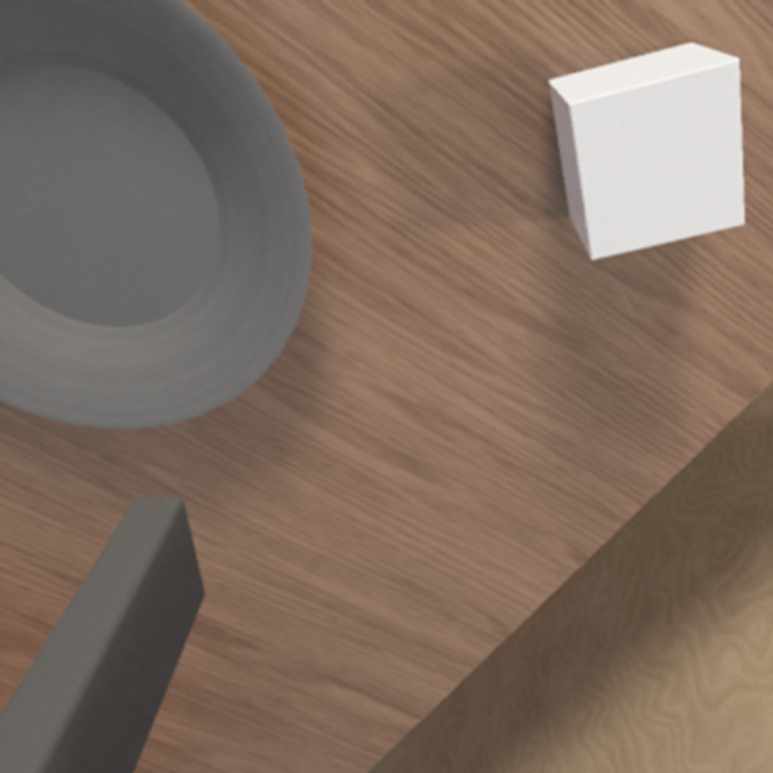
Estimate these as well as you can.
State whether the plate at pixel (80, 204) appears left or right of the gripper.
left
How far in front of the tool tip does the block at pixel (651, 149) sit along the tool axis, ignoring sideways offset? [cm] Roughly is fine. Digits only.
13
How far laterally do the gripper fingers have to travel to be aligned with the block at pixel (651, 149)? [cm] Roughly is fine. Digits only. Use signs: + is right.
5
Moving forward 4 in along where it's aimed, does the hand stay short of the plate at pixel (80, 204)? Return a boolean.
true
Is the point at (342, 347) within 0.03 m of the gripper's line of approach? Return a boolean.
false
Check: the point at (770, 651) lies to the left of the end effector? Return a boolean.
false
